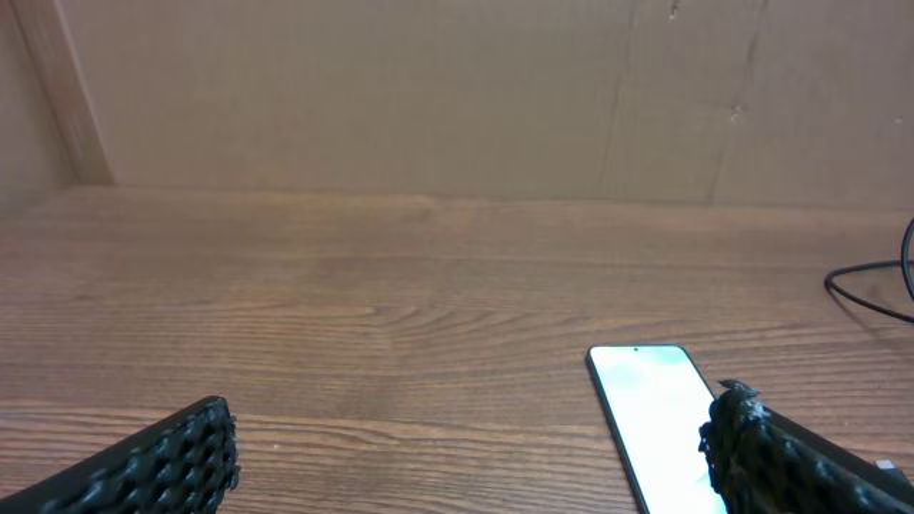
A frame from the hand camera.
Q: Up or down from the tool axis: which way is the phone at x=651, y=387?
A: down
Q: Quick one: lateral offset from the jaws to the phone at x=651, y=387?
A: 134 mm to the right
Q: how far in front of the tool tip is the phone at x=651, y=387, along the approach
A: 177 mm
